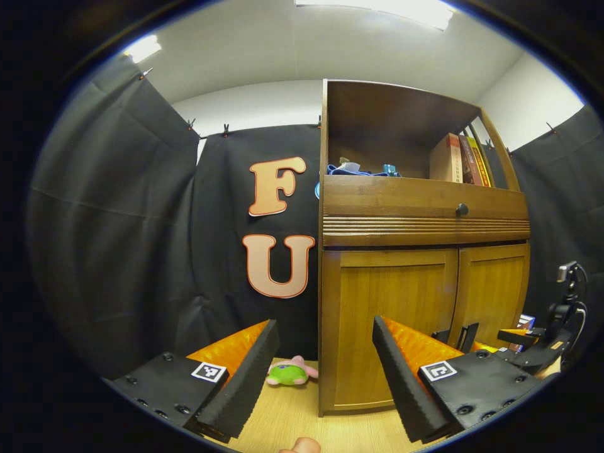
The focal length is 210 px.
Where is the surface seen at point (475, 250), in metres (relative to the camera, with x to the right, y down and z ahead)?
(0.364, 0.056, 0.304)

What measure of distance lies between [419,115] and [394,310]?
78.1cm

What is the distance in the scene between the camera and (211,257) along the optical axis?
88.7 centimetres

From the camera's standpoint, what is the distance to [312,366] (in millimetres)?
725

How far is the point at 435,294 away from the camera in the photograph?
309 mm

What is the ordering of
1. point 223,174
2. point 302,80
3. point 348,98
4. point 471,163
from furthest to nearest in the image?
point 302,80 → point 223,174 → point 348,98 → point 471,163

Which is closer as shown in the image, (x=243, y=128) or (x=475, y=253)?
(x=475, y=253)

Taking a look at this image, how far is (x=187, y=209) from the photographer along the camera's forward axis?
2.878 feet

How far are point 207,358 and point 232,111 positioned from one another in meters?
1.882

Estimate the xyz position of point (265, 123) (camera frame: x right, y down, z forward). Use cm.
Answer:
(-25.5, -75.2, 112.4)

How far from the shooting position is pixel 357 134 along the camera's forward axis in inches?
30.82

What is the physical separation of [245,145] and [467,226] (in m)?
1.120

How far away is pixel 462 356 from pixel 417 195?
35.5 centimetres

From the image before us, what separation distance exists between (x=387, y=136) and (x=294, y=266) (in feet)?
2.507

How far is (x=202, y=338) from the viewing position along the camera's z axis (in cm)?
72.7

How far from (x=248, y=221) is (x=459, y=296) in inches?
33.55

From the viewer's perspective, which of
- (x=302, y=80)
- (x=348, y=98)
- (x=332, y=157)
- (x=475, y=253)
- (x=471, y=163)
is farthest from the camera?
(x=302, y=80)

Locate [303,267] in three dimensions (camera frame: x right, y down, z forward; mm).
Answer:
(4, 190, 802)

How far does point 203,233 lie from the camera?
89.4 cm

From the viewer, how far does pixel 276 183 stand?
3.014 ft

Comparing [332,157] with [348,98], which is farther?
[332,157]

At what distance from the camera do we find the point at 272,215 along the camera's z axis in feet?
2.895

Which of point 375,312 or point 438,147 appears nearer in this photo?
point 375,312
